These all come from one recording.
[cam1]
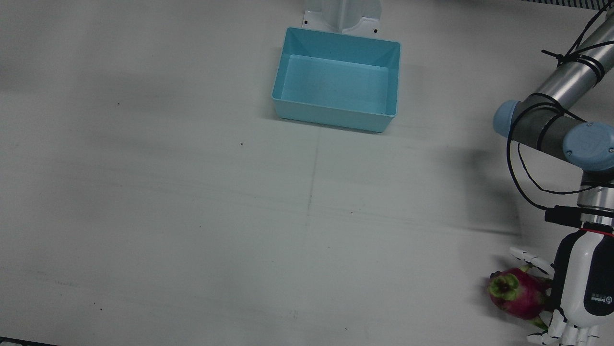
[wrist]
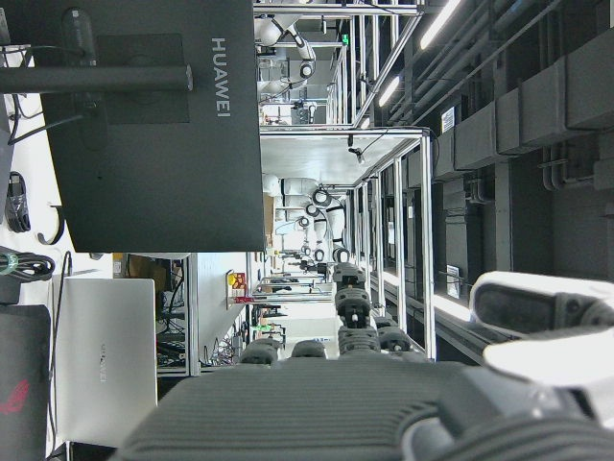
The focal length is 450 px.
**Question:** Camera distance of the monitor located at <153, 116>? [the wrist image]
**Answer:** 66.1 centimetres

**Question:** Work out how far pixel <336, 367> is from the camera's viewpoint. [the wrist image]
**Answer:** 10.6 centimetres

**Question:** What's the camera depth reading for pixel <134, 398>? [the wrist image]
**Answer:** 84.5 centimetres

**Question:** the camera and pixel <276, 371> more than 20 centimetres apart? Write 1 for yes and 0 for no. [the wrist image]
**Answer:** 0

